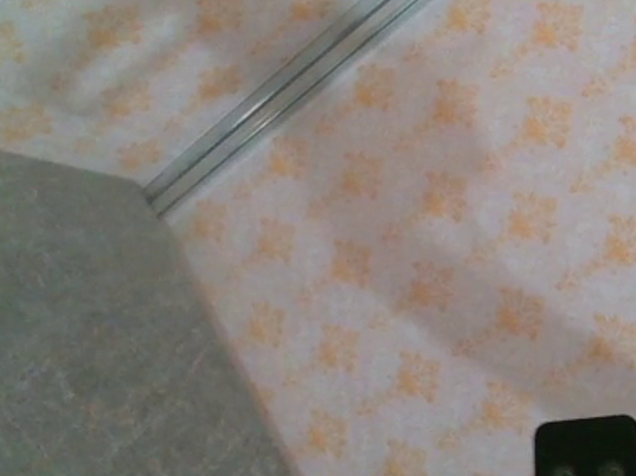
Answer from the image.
1. depth check: point (569, 313) beyond point (377, 200)? Reply YES or NO.
NO.
2. If I'm looking through this camera, how far away is point (520, 239) in millimetres?
634
3. Check the photo: how much farther is point (337, 322) than point (41, 449) in millimetres?
249
4. depth of point (224, 221) relative to point (100, 438), how much more
Answer in millimetres.
279
